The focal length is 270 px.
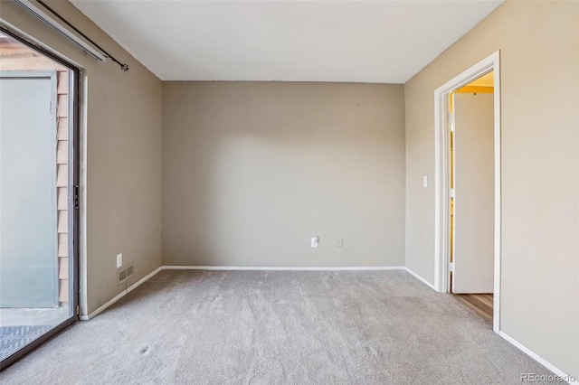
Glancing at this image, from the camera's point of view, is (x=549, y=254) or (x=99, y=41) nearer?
(x=549, y=254)

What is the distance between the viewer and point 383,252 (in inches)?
140

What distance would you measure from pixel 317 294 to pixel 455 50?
8.90ft

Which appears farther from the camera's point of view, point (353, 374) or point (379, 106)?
point (379, 106)

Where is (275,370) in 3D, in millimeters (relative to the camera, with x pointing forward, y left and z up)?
(1597, 84, -1068)

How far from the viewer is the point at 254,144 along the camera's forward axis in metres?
3.51

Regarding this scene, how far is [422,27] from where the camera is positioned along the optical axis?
2275mm

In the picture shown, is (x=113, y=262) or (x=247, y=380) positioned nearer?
(x=247, y=380)

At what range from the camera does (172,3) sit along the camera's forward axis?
1.99 metres

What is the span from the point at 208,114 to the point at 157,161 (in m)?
0.89

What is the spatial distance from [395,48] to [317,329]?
2.68 meters

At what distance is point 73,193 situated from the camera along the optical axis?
2.12 m

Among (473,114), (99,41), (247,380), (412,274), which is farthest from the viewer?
(412,274)

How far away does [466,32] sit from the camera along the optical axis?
91.1 inches

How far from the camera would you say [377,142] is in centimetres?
354

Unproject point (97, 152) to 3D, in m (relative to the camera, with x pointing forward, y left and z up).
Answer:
(2.29, 1.66, 0.35)

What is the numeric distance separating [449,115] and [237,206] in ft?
8.73

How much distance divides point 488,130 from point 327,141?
174 centimetres

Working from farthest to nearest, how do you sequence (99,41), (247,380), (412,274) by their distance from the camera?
(412,274) → (99,41) → (247,380)

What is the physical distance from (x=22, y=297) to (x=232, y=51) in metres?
2.89

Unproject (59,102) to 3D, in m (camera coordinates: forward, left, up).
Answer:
(2.14, 1.85, 0.72)

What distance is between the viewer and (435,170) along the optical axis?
9.29 feet

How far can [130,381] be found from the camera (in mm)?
1494
